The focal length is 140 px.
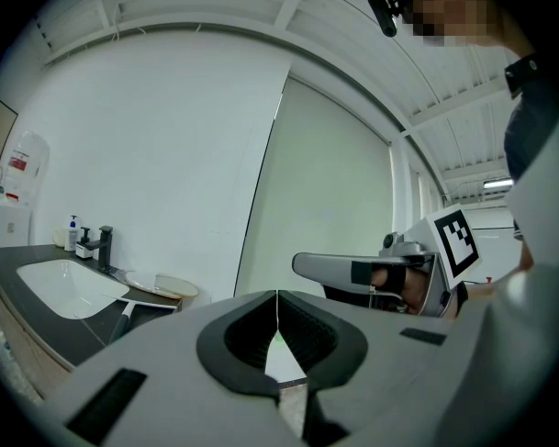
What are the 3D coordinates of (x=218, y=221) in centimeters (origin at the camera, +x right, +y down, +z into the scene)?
(-26.8, -0.8, 58.2)

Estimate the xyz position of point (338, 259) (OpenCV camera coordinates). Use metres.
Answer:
(0.052, 0.032, 0.116)

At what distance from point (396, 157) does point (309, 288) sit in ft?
6.73

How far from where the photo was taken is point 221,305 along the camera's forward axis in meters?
0.08

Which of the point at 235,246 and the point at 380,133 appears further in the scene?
the point at 380,133

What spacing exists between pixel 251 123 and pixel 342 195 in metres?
0.90

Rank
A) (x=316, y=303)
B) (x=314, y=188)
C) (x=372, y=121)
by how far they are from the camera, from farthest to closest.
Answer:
(x=372, y=121) → (x=314, y=188) → (x=316, y=303)

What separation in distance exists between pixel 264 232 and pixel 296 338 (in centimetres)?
80.0

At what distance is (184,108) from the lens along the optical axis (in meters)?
0.53

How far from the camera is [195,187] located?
55.1 cm

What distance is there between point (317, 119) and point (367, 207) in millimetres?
982

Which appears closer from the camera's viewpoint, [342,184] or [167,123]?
[167,123]

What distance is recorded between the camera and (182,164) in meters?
0.53

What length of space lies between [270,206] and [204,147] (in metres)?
0.51

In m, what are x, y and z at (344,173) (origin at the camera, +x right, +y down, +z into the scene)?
(0.595, -0.460, 1.155)

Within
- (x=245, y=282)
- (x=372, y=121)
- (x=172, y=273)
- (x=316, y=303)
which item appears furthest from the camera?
(x=372, y=121)

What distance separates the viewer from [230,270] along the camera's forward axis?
58.7cm

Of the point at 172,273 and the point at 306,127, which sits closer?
the point at 172,273

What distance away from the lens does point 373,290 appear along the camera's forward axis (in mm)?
98

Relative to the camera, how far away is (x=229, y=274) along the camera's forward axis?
1.917 feet

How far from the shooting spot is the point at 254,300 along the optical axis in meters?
0.09

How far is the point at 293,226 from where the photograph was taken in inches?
37.01

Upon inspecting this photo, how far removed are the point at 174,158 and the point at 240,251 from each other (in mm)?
540
